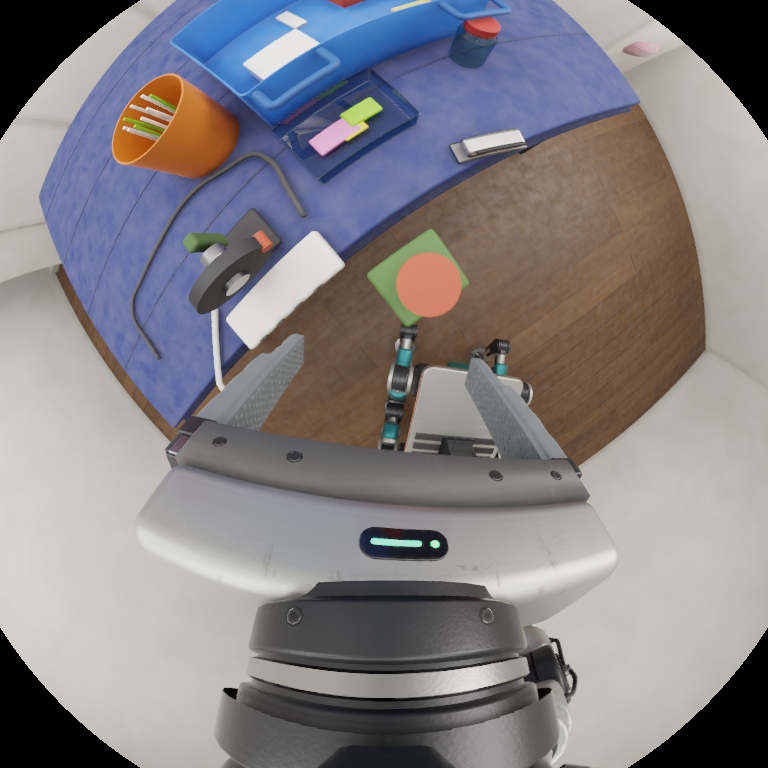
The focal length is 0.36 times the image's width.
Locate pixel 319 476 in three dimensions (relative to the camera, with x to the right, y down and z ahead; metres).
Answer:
(-0.016, 0.024, 0.066)

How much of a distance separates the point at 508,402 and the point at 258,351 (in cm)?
140.3

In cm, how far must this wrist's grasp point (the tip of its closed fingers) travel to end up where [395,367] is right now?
71.0

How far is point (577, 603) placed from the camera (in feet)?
3.190

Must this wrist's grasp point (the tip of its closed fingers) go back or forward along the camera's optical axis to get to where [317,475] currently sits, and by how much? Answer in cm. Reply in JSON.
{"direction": "back", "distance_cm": 14.1}

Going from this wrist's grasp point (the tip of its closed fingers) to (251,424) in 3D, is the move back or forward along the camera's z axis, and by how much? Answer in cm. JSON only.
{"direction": "back", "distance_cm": 8.9}

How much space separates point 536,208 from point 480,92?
3.003 feet

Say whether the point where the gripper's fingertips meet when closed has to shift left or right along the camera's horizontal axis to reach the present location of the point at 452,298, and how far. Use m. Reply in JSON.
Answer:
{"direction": "right", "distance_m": 0.088}

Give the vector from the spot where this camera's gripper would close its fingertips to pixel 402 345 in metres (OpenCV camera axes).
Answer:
(0.071, -0.134, 0.871)

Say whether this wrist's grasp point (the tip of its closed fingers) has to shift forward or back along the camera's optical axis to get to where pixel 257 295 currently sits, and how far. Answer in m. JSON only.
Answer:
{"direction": "forward", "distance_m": 0.260}

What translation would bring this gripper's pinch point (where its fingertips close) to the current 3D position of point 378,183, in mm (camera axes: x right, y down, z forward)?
(-12, -342, 194)

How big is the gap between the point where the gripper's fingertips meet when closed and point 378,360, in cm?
114.8

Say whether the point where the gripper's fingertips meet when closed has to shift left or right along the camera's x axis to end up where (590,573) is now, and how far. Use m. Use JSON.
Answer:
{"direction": "right", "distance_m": 0.049}

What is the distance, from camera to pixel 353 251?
51.4 centimetres

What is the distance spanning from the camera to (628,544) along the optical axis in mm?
1007

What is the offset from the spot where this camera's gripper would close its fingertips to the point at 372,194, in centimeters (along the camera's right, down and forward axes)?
(-2.3, -32.2, 20.4)

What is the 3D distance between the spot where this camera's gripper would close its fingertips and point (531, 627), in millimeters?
400

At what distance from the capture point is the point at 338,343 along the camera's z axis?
131.2 cm

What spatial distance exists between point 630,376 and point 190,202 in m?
2.370

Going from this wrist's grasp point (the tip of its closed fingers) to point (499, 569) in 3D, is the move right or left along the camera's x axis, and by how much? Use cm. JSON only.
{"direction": "right", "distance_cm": 2.2}
